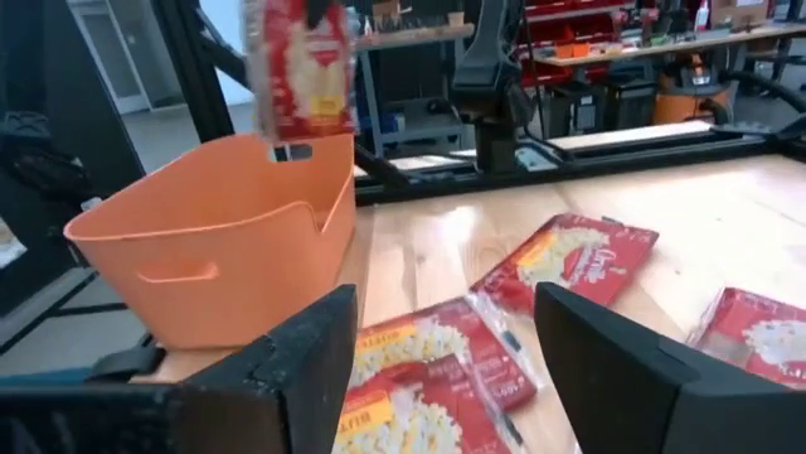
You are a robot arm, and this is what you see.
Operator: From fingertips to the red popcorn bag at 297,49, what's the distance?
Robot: 0.236 meters
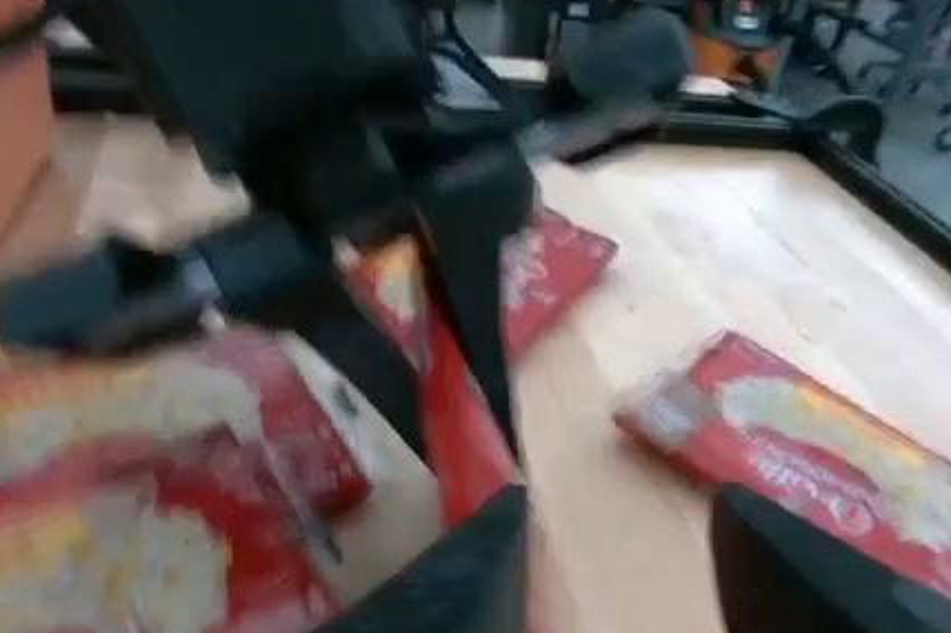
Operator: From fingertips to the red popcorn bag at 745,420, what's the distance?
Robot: 0.212 meters
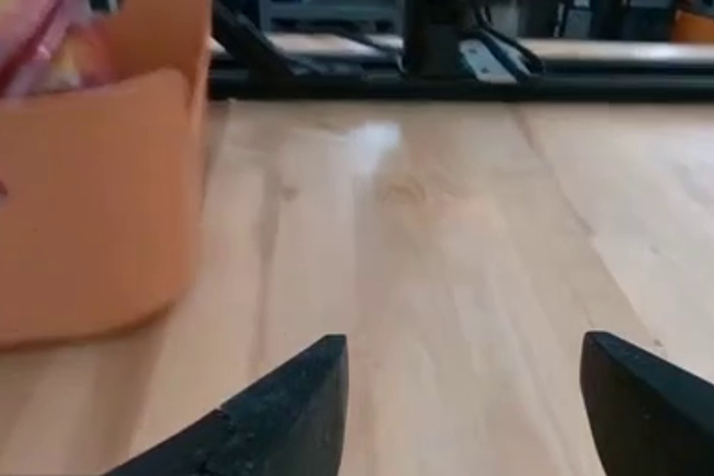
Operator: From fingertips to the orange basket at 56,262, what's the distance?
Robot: 0.191 meters
